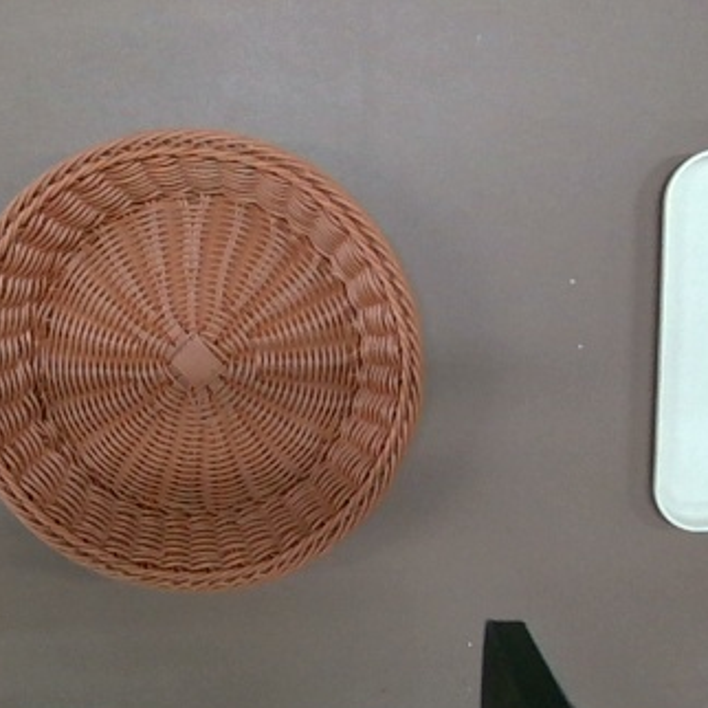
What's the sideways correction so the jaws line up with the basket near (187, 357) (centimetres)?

left by 6.3

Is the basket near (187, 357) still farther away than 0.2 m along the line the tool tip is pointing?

Yes.

